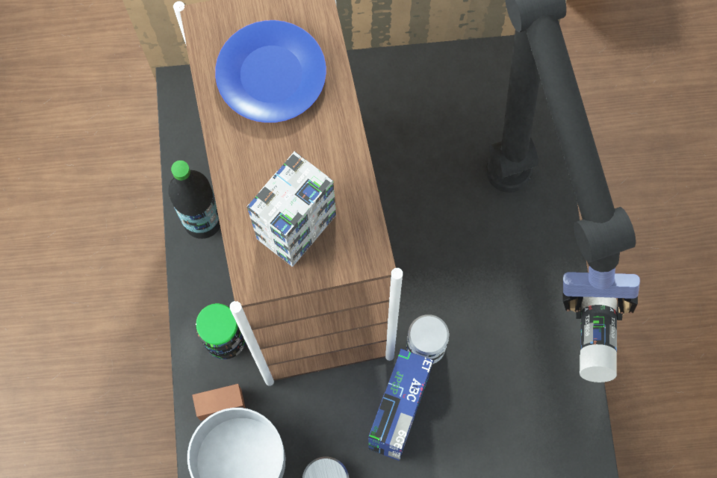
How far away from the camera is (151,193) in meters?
3.196

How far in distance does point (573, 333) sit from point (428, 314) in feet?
0.982

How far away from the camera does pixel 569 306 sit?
2099 mm

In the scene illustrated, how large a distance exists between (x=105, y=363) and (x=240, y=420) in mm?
861

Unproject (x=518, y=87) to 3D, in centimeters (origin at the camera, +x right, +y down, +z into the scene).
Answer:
(26.6, -25.2, 208.2)

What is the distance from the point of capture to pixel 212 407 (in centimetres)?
227.2

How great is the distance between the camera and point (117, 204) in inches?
125.56

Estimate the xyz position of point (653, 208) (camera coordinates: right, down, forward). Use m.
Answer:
(0.749, -0.077, 3.175)

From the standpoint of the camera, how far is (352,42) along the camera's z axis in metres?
2.496

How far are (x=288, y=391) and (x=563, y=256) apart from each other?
58.5cm

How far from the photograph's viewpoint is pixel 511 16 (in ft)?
6.269

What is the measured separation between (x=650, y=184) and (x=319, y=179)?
1.756 m

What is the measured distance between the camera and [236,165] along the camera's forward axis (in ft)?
5.900

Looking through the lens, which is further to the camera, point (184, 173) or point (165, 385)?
point (165, 385)

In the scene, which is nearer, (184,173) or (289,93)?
(289,93)

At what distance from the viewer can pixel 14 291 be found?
3128 millimetres
